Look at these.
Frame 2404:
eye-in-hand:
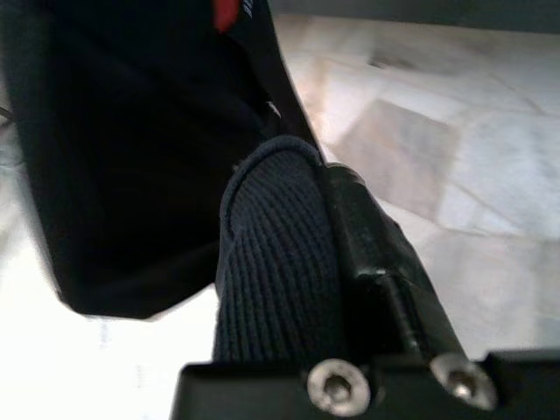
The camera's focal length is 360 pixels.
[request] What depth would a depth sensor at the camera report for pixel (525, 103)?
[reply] 81.3 cm.
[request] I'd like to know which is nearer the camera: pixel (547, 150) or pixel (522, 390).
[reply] Pixel (522, 390).
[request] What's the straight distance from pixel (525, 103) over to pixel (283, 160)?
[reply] 96.1 cm.
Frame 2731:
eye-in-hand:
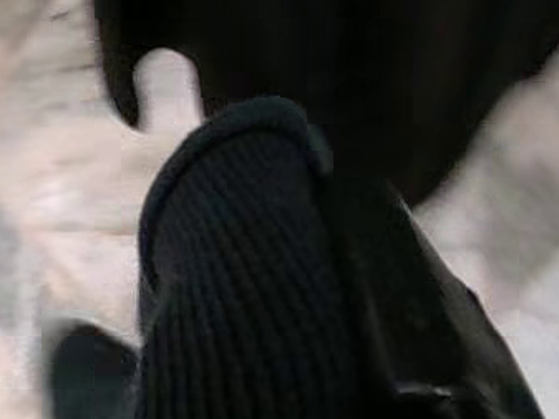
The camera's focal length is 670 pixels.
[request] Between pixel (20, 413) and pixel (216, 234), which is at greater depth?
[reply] Pixel (20, 413).
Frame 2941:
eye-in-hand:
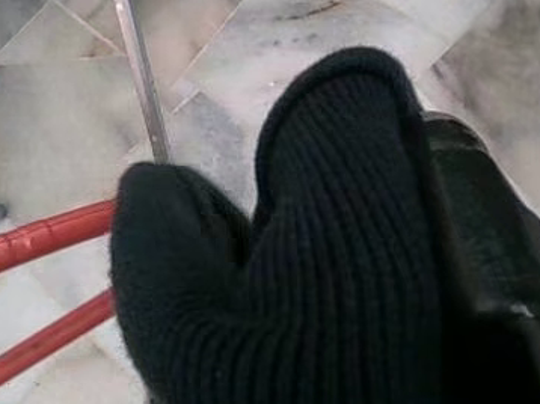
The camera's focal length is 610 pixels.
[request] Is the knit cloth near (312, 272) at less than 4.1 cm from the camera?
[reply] No.
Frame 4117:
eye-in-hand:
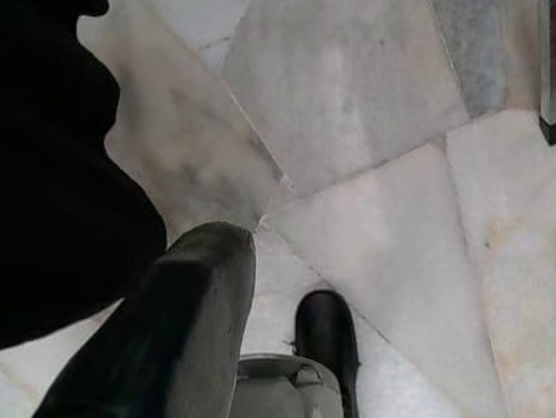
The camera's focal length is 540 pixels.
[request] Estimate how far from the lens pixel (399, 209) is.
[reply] 61.7 cm.
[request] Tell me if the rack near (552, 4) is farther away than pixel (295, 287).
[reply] No.
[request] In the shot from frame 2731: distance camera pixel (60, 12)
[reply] 78.0 cm.
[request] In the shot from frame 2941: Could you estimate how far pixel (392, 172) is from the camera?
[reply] 6.3 cm.
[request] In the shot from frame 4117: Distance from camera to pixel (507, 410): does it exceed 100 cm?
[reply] No.
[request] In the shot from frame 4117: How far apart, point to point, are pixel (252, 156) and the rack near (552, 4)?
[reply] 37.2 cm.
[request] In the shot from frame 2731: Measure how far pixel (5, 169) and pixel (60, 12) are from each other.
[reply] 20.3 cm.
